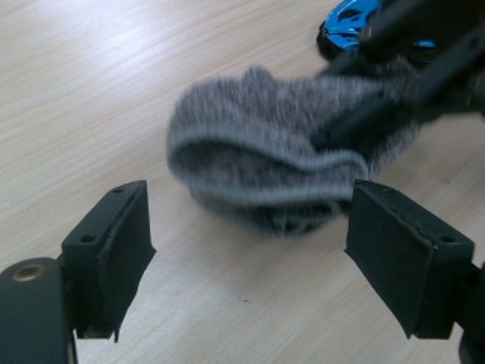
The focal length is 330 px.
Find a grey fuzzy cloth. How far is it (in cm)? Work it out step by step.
Pixel: (246, 163)
Opposite edges: (167, 145), (390, 160)
Size in pixels = √((390 − 167)² + (160 − 145)²) = 224 px
True size ≈ 10.6 cm
Distance from the camera = focal length × true size ÷ size in pixels = 330 × 10.6 ÷ 224 = 15.6 cm
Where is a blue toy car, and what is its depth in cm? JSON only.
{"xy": [344, 23], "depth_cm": 25.4}
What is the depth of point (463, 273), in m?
0.065
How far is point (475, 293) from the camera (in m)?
0.062
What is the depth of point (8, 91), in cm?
23.8
